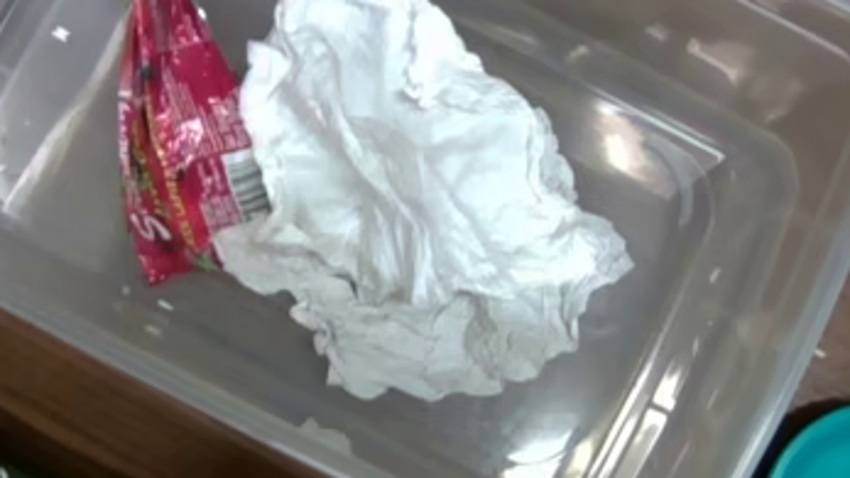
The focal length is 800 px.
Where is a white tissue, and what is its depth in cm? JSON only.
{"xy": [432, 246], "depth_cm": 28.8}
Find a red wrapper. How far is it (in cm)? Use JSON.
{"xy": [192, 175], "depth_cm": 29.7}
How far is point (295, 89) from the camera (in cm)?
30.0
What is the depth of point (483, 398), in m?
0.315
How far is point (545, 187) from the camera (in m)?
0.302
